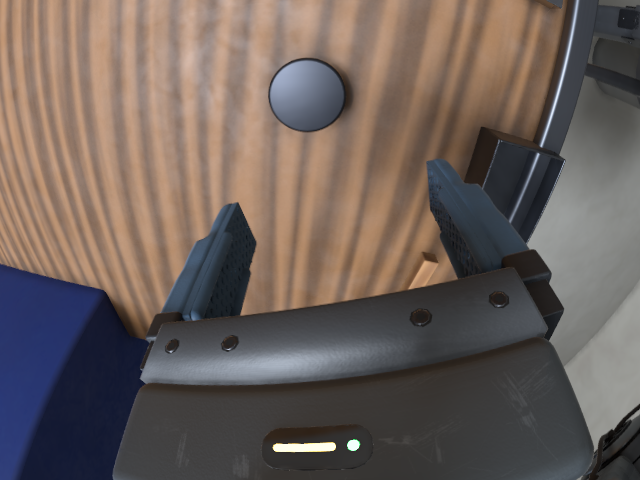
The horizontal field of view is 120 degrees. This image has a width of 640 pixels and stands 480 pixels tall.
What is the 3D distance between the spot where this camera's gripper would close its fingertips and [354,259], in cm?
36.1

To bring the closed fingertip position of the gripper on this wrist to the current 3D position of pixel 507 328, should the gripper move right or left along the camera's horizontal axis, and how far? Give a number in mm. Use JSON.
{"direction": "right", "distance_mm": 29}

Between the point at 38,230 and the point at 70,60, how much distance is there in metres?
0.413

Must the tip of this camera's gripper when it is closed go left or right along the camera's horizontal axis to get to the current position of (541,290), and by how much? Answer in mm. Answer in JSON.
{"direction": "right", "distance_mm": 50}

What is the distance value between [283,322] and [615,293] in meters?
3.438

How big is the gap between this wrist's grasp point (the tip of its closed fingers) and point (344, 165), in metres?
0.268

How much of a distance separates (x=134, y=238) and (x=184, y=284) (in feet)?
1.589

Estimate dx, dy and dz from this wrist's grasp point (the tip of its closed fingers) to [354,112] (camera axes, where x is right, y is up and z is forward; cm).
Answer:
(3.6, 14.3, 20.9)

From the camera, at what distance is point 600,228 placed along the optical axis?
1499 mm

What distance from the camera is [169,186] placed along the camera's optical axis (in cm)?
42.8

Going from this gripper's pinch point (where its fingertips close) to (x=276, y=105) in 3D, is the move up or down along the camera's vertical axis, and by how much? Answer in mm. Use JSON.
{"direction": "up", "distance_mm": 136}

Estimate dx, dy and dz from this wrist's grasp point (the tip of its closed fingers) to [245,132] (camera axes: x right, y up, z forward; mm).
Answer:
(-106, 124, 227)

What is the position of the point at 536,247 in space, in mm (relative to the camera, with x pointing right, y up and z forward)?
(1385, -48, 1613)

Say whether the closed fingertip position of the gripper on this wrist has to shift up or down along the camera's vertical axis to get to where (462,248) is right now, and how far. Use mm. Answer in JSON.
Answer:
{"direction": "down", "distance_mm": 21}

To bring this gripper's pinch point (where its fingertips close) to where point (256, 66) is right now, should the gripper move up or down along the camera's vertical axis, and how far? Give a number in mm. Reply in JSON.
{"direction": "up", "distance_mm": 194}

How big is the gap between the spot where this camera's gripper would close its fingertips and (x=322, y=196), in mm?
287

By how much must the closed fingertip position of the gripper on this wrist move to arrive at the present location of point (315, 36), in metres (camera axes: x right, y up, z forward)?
(-0.013, 0.221, 0.151)

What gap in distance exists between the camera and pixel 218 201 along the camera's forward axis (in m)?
0.444

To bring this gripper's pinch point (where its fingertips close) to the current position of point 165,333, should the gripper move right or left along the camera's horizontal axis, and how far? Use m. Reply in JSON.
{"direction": "left", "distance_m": 0.050}

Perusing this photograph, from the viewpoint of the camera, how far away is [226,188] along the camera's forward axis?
43.0 centimetres
